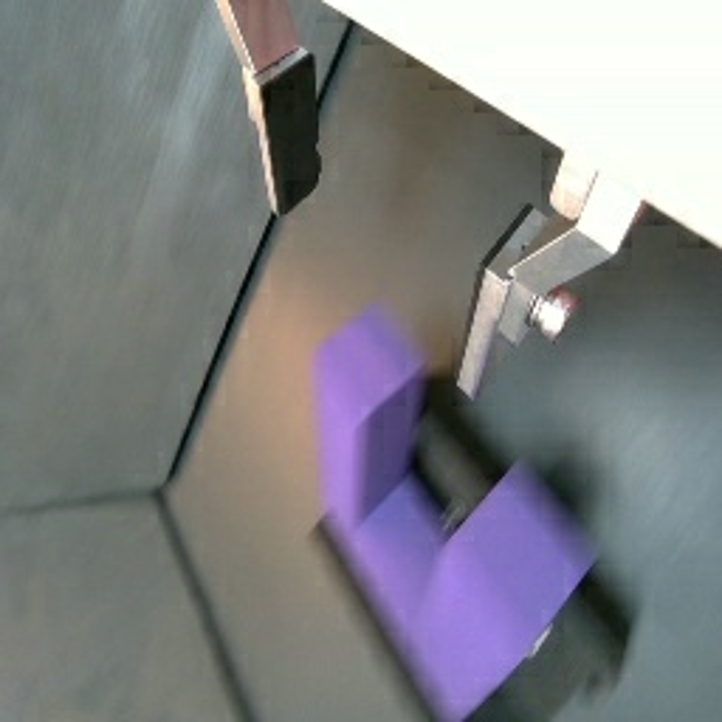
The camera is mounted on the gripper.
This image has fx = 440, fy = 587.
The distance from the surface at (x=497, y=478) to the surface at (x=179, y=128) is 256 mm.
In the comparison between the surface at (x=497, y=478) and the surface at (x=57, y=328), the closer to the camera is the surface at (x=497, y=478).
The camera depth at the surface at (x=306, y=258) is 294 mm.
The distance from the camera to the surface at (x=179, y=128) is 290 mm.
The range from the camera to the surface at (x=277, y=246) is 310 mm.
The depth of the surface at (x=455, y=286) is 230 mm.
